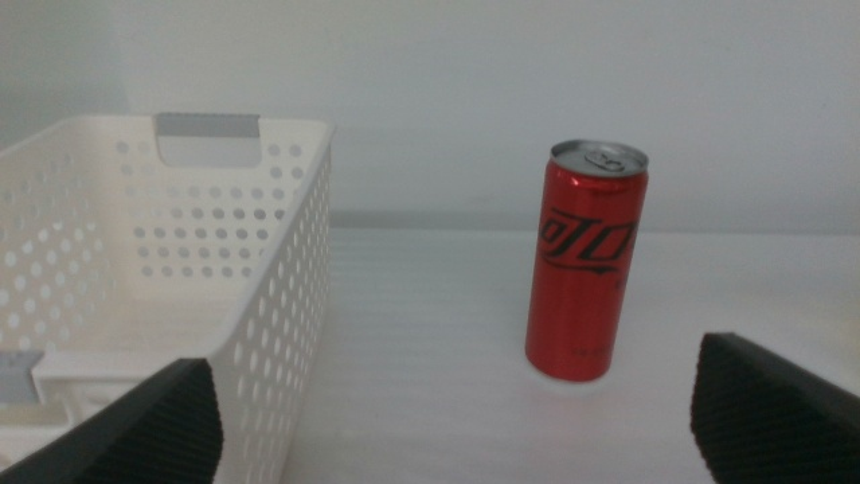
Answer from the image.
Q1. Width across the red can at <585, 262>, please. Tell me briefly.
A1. Measured across, the red can at <585, 262> comes to 5.3 cm.

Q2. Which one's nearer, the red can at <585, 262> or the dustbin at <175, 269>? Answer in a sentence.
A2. Between the dustbin at <175, 269> and the red can at <585, 262>, the nearer to the camera turns out to be the red can.

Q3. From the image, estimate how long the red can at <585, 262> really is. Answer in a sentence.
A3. In the real world, the longest dimension of the red can at <585, 262> is about 14.9 cm.

